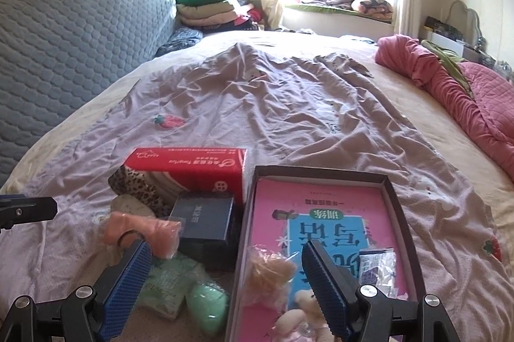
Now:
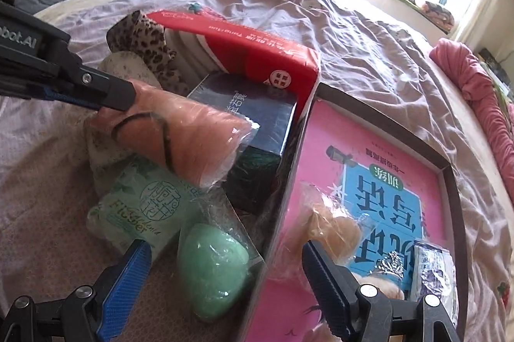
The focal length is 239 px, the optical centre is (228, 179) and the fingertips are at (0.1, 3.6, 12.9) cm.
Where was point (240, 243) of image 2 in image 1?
[218, 290]
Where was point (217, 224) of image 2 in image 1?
[201, 283]
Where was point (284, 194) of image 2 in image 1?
[237, 257]
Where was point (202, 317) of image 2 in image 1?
[209, 334]
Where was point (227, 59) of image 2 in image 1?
[186, 182]
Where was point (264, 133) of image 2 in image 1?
[215, 227]
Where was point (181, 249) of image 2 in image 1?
[188, 301]
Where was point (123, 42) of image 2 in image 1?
[121, 188]
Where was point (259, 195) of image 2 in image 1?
[225, 261]
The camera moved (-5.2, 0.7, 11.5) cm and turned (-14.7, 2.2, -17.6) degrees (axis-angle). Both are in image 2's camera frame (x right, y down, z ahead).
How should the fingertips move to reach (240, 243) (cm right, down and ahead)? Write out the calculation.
Same point in image 1: (218, 290)
Lens distortion: too large to triangulate
Estimated depth ≈ 12.7 cm
Right of the camera = (x - centre x) * depth / focal length = (240 - 228) * 12.7 / 239 = 0.6 cm
Down from the camera = (y - centre y) * depth / focal length = (243 - 179) * 12.7 / 239 = 3.4 cm
From the fingertips = (right, down, depth) - fingertips = (0.6, 3.4, 12.7) - (0.1, 3.6, 12.9) = (0.5, -0.2, -0.2) cm
Would the fingertips close on that exact spot? yes
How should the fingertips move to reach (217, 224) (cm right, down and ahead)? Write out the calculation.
Same point in image 1: (201, 283)
Lens distortion: too large to triangulate
Estimated depth ≈ 12.7 cm
Right of the camera = (x - centre x) * depth / focal length = (217 - 228) * 12.7 / 239 = -0.6 cm
Down from the camera = (y - centre y) * depth / focal length = (224 - 179) * 12.7 / 239 = 2.4 cm
From the fingertips = (right, down, depth) - fingertips = (-0.6, 2.4, 12.7) - (0.1, 3.6, 12.9) = (-0.7, -1.2, -0.2) cm
Would the fingertips close on that exact spot? maybe
